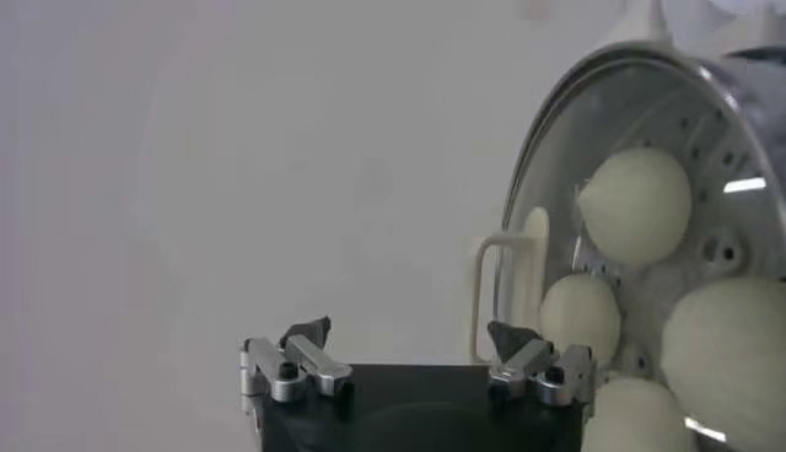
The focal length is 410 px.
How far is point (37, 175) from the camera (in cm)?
54.2
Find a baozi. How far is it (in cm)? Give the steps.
Pixel: (634, 204)
Edge pixels: (618, 153), (658, 261)
Apparent size = √((658 - 618)² + (261 - 153)²) = 115 px
True size ≈ 7.7 cm
Distance = focal length × true size / apparent size = 410 × 7.7 / 115 = 27.5 cm
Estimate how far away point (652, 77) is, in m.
0.254
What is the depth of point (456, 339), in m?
0.558
